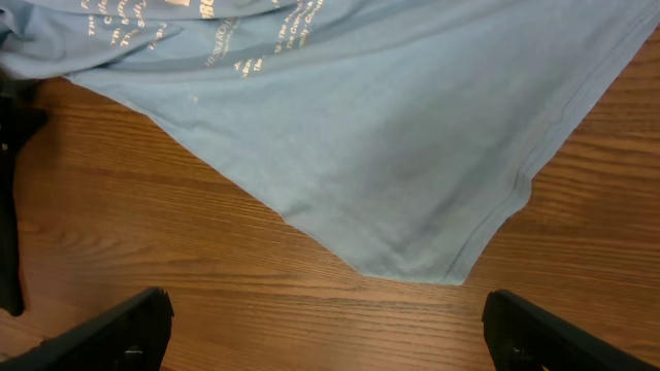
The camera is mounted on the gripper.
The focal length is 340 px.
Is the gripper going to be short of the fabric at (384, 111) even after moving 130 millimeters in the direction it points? Yep
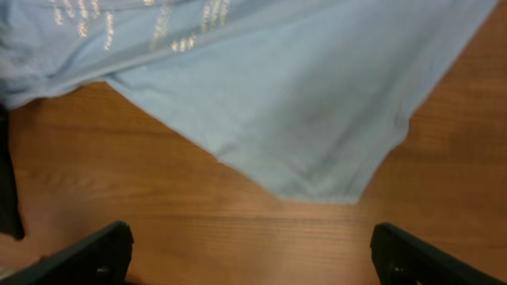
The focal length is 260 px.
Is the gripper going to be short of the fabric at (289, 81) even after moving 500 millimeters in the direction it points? Nope
